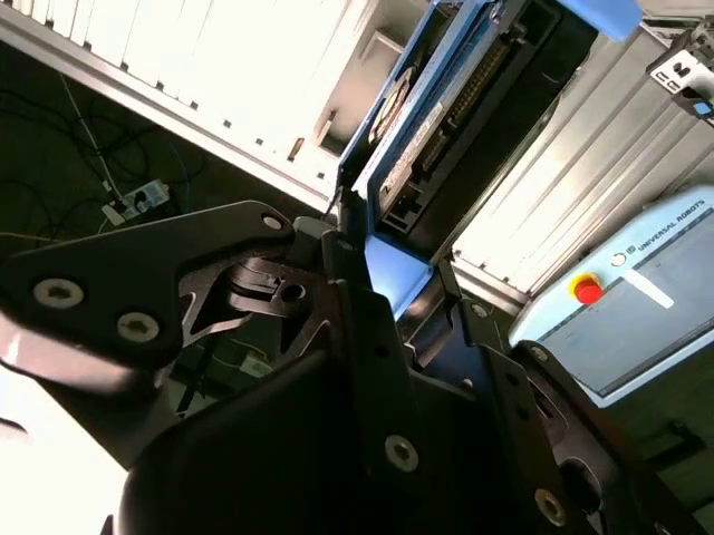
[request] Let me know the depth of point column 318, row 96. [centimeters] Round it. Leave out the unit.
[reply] 48
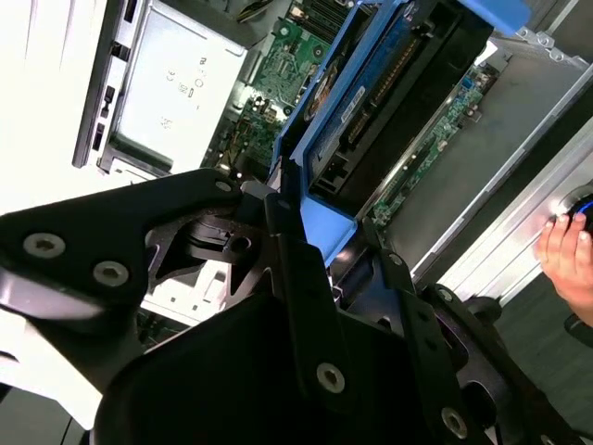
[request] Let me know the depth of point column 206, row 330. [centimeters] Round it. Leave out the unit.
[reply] 7
